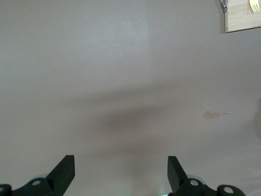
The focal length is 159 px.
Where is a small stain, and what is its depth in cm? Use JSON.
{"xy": [215, 115], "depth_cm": 58.6}
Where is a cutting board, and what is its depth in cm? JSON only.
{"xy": [243, 16], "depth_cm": 49.5}
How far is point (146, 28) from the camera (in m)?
0.50
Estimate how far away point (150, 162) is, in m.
0.62
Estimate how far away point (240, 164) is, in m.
0.65
